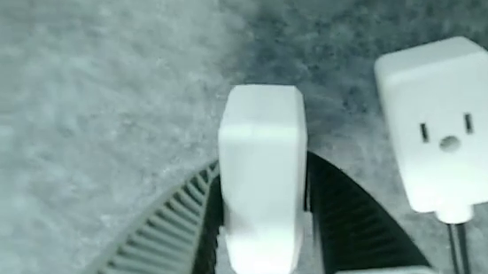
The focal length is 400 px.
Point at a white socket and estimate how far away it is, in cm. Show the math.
Position in the image: (261, 126)
Opposite edges: (220, 180), (305, 180)
Span in pixels = 305 - 220 = 85 px
Real span ≈ 2.3 cm
Distance from the camera = focal length × real span / span in pixels = 400 × 2.3 / 85 = 10.8 cm
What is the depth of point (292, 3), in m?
0.129
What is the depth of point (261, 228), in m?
0.112
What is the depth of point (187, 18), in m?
0.135
